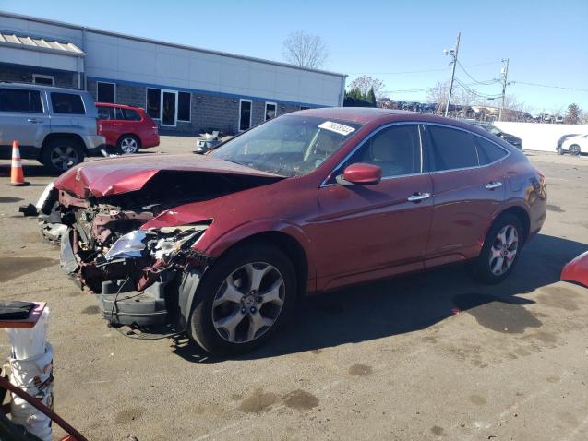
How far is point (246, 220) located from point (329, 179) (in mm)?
852

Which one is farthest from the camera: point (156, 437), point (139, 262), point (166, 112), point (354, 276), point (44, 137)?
point (166, 112)

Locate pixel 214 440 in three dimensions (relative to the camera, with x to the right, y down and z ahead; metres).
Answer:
(-0.43, 1.19, 2.60)

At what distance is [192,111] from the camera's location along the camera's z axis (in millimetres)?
30131

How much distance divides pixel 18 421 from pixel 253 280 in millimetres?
1837

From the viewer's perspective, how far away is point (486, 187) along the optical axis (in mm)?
4920

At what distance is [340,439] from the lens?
2683 mm

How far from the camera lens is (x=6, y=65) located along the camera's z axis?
22.2m

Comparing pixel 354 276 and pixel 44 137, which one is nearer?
pixel 354 276

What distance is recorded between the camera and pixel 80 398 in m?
2.89

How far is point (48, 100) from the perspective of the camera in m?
10.4

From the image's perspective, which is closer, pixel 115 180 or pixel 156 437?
pixel 156 437

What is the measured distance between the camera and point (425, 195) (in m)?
4.32

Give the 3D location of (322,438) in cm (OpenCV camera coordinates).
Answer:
(16, 122, 268)

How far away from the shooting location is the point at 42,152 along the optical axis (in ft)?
34.3

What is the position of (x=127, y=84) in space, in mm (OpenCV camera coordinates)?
(-9332, -7647, 27009)

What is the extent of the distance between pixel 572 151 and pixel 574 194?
24937 mm

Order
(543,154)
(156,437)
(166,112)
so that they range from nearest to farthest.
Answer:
1. (156,437)
2. (166,112)
3. (543,154)

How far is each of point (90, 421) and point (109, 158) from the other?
103 inches

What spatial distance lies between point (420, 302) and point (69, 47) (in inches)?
963

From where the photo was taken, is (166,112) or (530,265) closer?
(530,265)

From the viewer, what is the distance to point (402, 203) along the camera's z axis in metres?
4.15

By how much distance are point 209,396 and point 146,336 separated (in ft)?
2.42
